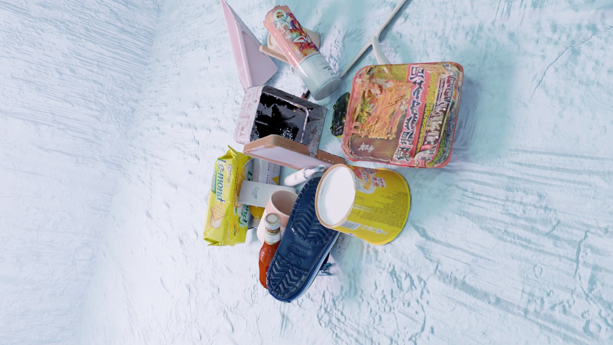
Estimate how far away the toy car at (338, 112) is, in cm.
89.9
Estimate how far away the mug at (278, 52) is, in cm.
108.7
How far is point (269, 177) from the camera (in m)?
1.035
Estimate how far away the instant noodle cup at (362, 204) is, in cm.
74.8
